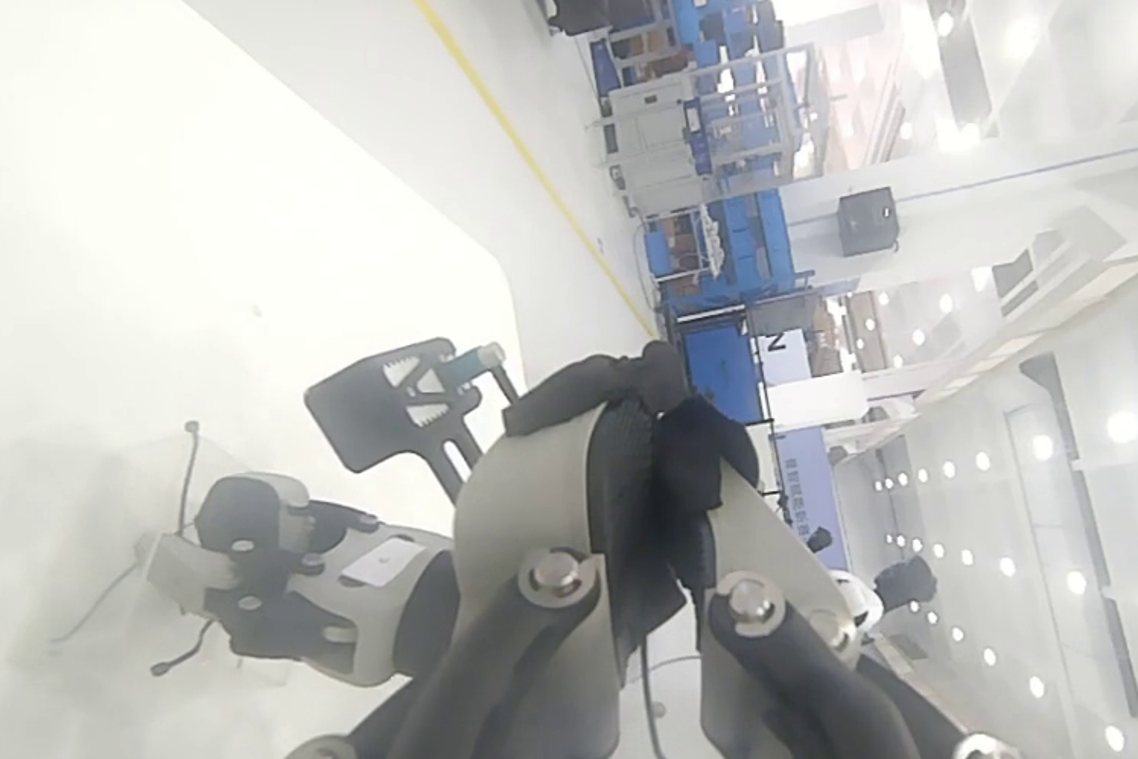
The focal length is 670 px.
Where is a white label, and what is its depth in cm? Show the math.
Pixel: (373, 569)
Edge pixels: (355, 581), (418, 541)
Size in the image = √((418 - 355)² + (581 - 541)²) = 75 px
Physical size ≈ 3.1 cm
Distance = focal length · physical size / size in the image = 670 · 3.1 / 75 = 27.7 cm
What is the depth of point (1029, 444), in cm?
620.5
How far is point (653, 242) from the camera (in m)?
5.934
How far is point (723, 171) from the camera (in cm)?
543.6
